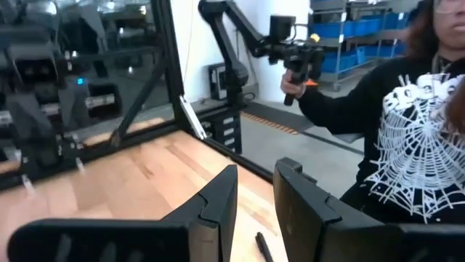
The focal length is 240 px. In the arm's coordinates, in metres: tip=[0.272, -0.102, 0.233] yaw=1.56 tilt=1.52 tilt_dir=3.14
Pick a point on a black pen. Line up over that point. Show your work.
Black pen: pixel (264, 249)
Spot straight below the gripper: below the image
Error right in the image ≈ 0.011 m
Error up in the image ≈ 0.161 m
Image right, in the arm's axes = (cos(yaw), sin(yaw)) = (cos(1.56), sin(1.56)) = (0.011, 1.000)
Image up, in the arm's axes = (-sin(yaw), cos(yaw)) = (-1.000, 0.011)
Move = error right * image right + error up * image up = 0.011 * (0.011, 1.000) + 0.161 * (-1.000, 0.011) = (-0.161, 0.013) m
Goal = tip + move = (0.272, -0.102) + (-0.161, 0.013) = (0.111, -0.089) m
Distance to move = sqrt((-0.161)^2 + 0.013^2) = 0.162 m
Lined up before moving (within 0.02 m)? 0.162 >= 0.02, so no
